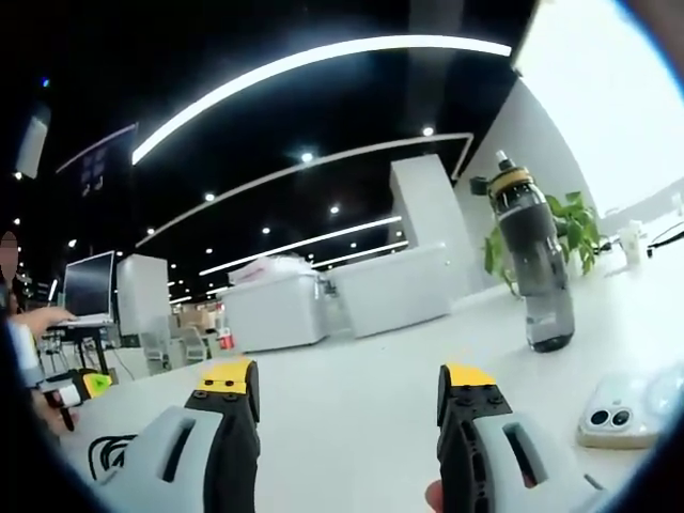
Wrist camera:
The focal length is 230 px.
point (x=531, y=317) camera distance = 188 millimetres
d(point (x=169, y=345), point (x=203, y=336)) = 721 millimetres
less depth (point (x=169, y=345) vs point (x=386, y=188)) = point (x=169, y=345)
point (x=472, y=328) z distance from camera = 406 millimetres
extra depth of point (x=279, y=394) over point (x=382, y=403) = 80 millimetres
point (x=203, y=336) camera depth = 2658 millimetres
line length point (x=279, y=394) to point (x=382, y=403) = 176 millimetres
